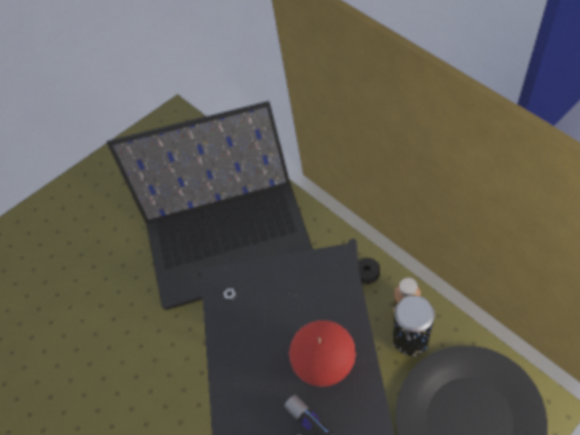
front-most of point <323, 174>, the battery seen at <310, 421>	the battery seen at <310, 421>
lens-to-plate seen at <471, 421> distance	91.4 cm
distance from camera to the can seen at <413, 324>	90.4 cm
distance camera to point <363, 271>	108.5 cm
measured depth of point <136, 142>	112.8 cm
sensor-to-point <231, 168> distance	119.1 cm
